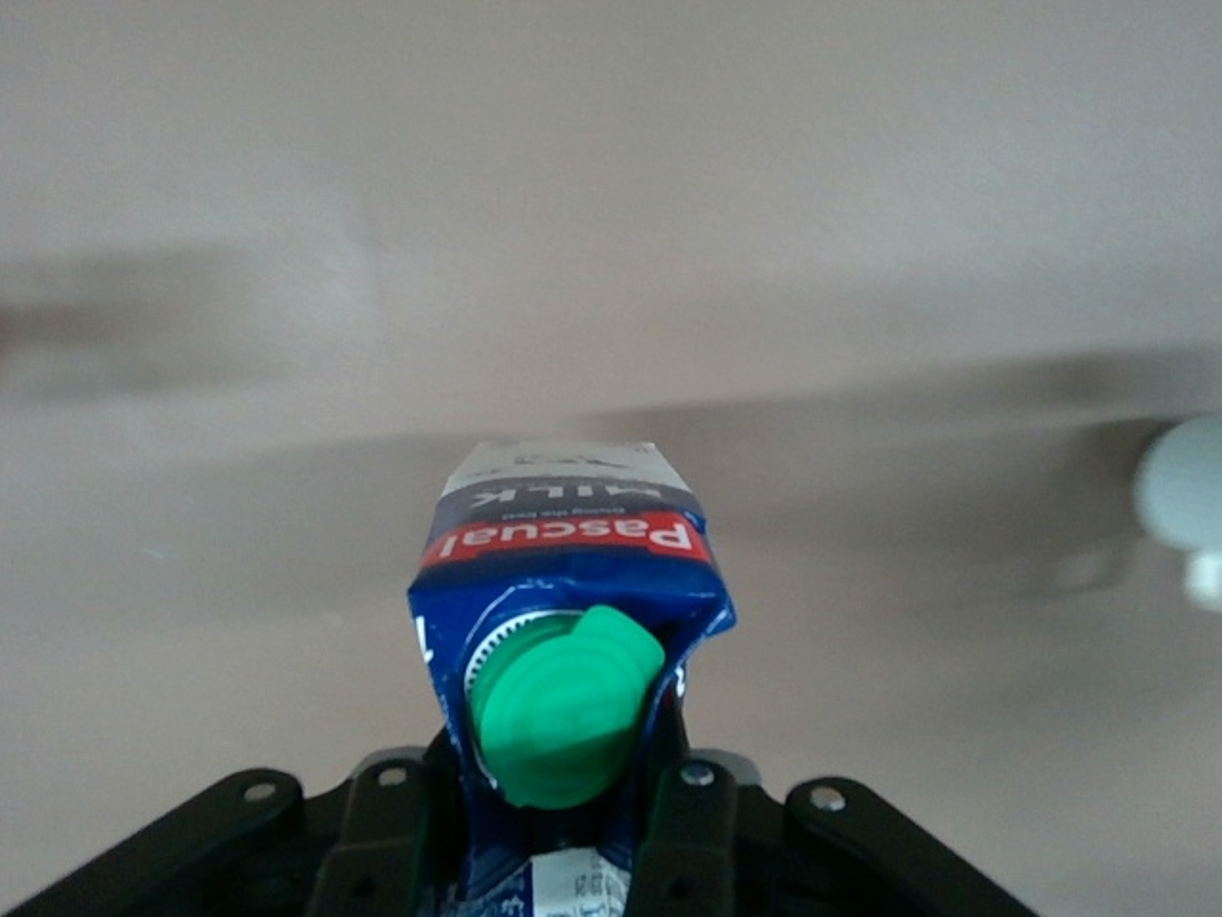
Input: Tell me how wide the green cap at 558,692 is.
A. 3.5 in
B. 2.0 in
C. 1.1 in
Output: C. 1.1 in
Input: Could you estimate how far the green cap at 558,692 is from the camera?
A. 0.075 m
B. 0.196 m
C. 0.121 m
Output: C. 0.121 m
